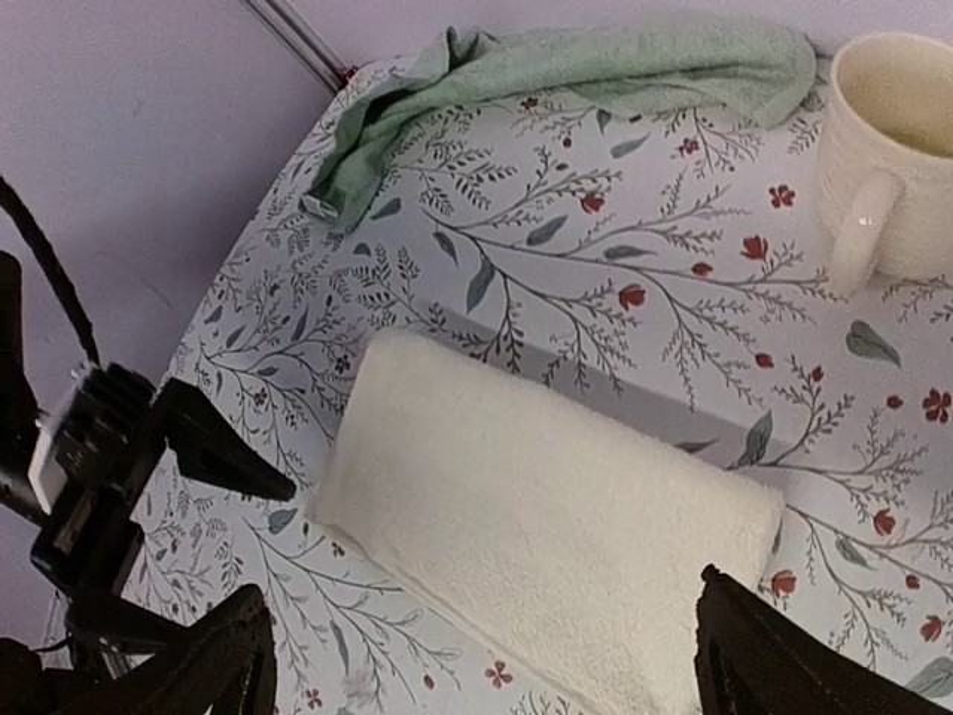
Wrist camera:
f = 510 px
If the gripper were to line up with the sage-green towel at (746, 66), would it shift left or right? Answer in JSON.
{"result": "right"}
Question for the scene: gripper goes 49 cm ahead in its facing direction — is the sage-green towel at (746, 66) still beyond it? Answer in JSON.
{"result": false}
